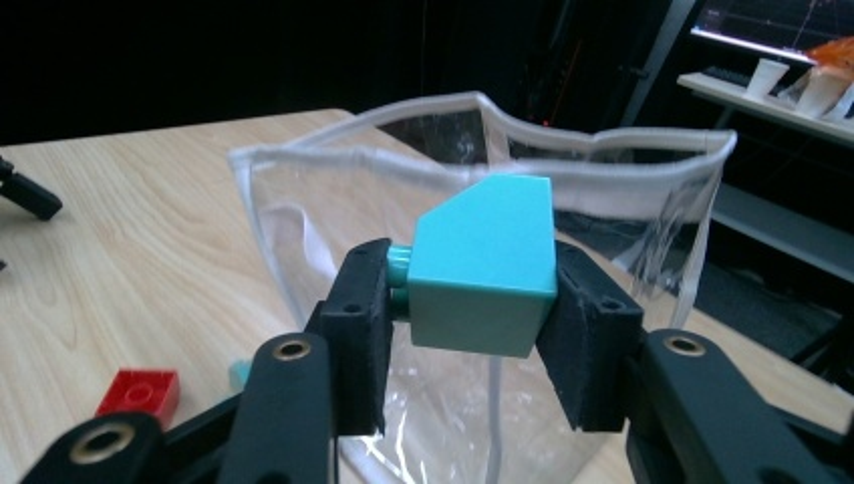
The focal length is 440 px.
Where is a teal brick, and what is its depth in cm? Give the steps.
Pixel: (484, 265)
Edges: (407, 266), (554, 266)
Apparent span = 554 - 407 = 147 px
True span: about 3.0 cm
Depth = focal length * true span / apparent span = 440 * 3.0 / 147 = 9.0 cm
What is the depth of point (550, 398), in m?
0.329
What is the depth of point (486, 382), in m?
0.327
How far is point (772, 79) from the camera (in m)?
1.242
